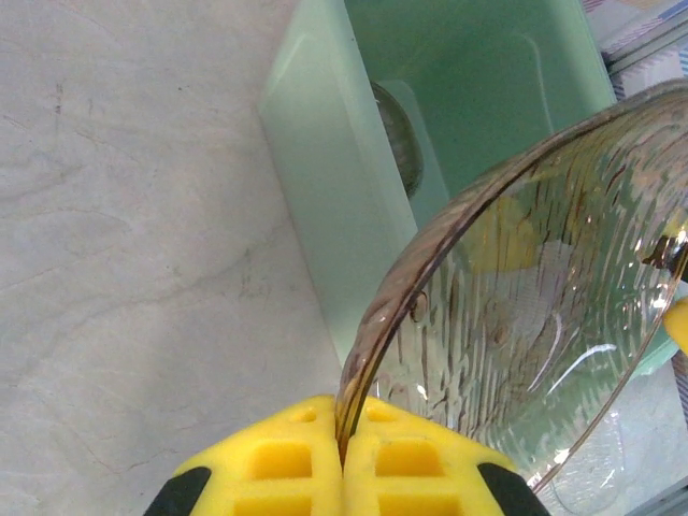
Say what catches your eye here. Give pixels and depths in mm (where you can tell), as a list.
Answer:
- bin wall (324, 205): 322 mm
- plate (538, 302)

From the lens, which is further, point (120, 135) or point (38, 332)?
point (120, 135)

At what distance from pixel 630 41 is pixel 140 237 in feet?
2.746

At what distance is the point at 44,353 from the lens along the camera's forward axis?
30.2 centimetres

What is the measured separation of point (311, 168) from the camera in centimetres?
32.8

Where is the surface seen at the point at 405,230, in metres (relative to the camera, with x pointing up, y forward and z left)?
(0.015, 0.226, -0.036)

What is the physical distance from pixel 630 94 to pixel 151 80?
803mm

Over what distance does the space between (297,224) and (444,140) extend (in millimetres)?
208

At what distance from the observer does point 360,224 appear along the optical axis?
0.274 m

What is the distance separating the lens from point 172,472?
326 millimetres

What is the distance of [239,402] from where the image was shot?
0.358m

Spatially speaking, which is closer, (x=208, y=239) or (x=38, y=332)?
(x=38, y=332)

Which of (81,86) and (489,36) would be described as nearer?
(81,86)

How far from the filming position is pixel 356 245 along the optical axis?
291 mm

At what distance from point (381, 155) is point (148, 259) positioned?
220 mm

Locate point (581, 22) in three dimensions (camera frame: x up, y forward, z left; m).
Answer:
(0.195, 0.343, -0.200)

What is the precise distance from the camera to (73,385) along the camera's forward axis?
307mm

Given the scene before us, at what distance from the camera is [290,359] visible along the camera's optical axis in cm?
38.4
